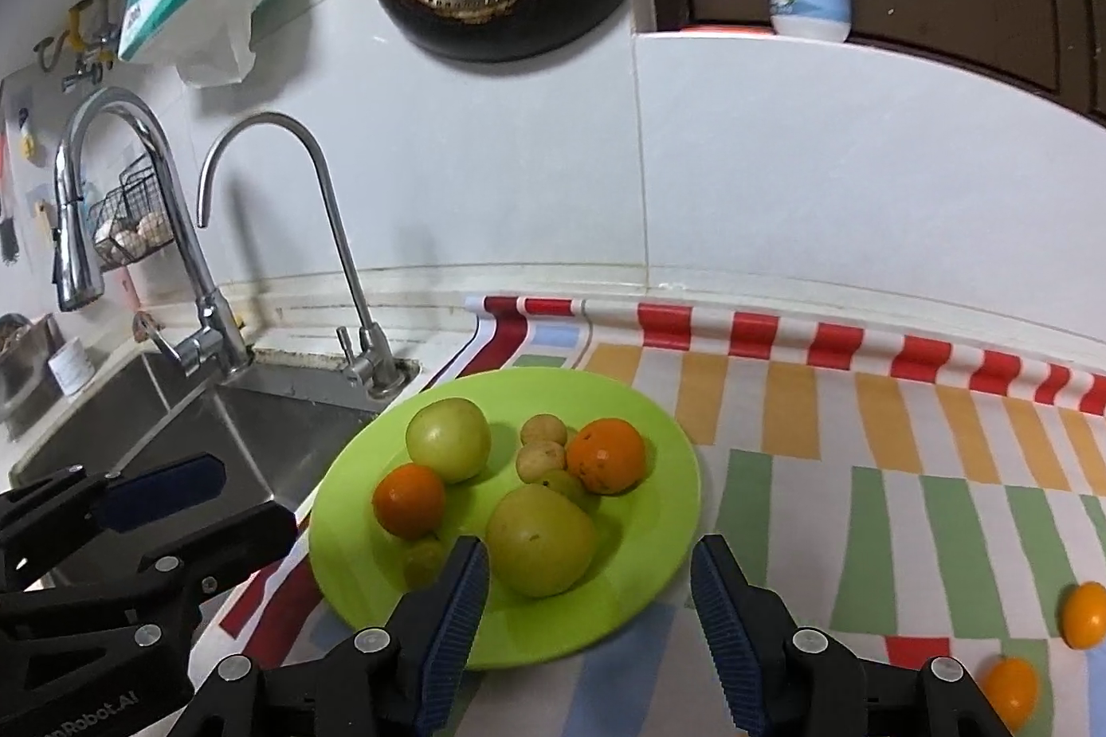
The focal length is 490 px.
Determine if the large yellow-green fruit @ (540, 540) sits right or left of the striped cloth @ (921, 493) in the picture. left
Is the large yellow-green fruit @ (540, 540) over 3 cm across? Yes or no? yes
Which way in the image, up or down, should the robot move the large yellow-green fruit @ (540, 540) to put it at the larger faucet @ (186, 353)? up
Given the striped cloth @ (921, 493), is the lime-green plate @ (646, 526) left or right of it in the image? left
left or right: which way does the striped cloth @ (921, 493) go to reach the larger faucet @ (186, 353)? left
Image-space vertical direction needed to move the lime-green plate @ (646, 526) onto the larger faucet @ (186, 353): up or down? up
